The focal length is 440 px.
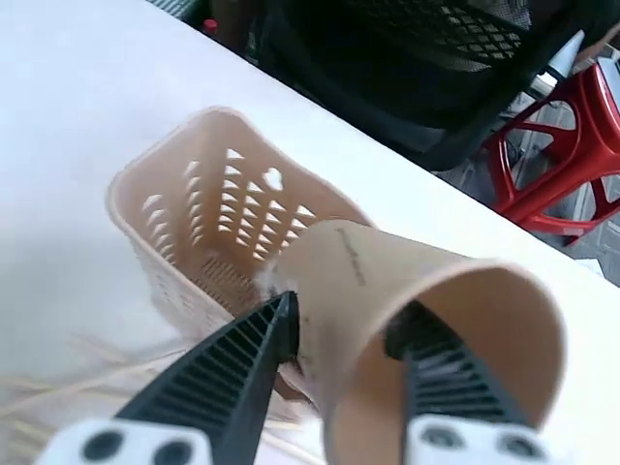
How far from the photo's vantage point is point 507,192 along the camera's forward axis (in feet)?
3.752

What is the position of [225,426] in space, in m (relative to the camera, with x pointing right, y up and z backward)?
(-0.015, -0.038, -0.083)

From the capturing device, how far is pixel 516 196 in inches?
43.98

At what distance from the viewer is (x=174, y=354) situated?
0.320 meters

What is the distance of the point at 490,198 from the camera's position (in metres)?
1.318

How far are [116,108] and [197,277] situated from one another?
0.557ft

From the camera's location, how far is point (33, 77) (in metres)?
0.379

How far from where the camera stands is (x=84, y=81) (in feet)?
1.282

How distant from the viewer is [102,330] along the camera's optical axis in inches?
12.42

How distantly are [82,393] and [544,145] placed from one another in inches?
55.86

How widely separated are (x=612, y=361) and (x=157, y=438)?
0.454 metres

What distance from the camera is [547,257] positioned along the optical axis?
0.427 meters

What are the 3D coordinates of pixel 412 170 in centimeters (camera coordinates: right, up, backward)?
(10.8, 5.6, -44.1)

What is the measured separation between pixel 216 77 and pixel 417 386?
0.397 metres

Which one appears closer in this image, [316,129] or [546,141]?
[316,129]

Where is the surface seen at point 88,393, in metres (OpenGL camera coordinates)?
(-0.145, -0.112, -0.297)

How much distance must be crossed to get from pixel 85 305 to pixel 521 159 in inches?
51.23

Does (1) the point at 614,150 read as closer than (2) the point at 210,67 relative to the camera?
No

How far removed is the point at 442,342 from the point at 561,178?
1.096 metres

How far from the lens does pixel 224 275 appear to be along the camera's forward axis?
353 millimetres

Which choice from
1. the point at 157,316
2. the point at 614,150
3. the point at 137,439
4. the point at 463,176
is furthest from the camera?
the point at 463,176

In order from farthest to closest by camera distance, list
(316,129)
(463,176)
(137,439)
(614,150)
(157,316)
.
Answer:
1. (463,176)
2. (614,150)
3. (316,129)
4. (157,316)
5. (137,439)

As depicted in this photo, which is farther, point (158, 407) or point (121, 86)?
point (121, 86)
